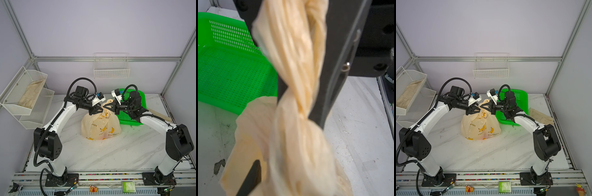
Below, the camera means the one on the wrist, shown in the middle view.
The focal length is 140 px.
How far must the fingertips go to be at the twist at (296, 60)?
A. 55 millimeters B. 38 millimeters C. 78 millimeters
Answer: C
